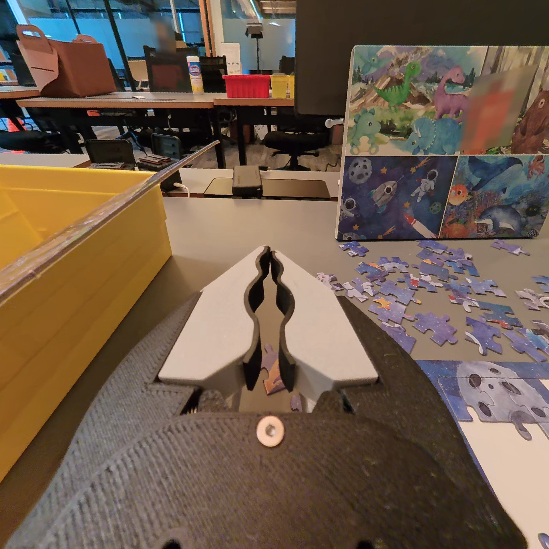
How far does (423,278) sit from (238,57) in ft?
14.121

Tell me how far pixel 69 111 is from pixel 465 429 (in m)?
2.355

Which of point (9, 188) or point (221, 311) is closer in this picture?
point (221, 311)

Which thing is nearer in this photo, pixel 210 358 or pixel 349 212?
pixel 210 358

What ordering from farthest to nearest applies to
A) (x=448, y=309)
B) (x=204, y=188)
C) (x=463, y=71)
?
1. (x=204, y=188)
2. (x=463, y=71)
3. (x=448, y=309)

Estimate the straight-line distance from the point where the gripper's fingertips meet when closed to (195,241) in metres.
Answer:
0.217

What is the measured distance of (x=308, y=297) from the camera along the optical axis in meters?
0.095

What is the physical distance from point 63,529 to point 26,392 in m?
0.159

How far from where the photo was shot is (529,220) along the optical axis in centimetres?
33.2

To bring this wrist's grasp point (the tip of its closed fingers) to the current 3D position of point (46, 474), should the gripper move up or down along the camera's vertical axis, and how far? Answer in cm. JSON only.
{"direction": "down", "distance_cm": 13.6}

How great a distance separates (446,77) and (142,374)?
0.405 meters

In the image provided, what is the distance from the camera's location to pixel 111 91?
1759 millimetres

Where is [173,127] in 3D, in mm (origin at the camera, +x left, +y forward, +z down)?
(652, 1490, -952)

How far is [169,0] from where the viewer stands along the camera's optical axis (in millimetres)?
3982

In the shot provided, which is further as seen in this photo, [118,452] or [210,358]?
[210,358]

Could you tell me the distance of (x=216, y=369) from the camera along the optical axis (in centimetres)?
6.7

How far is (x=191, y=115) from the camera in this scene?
4.921ft

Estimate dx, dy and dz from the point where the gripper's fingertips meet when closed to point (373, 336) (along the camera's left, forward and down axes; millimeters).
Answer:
(-33, -75, 35)

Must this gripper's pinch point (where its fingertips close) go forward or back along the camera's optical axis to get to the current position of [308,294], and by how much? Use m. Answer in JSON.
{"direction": "back", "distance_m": 0.056}

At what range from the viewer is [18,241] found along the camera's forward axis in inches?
11.37

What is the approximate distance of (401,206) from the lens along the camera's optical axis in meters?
0.319

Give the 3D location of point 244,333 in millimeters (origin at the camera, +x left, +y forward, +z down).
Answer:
(10, 79, 20)

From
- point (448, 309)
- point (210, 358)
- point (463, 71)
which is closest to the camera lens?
point (210, 358)

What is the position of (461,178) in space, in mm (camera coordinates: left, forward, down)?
(-252, 310, -129)

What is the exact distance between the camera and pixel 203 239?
0.340 meters

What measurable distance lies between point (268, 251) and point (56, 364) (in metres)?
0.167

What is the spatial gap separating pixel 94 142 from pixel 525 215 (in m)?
0.706
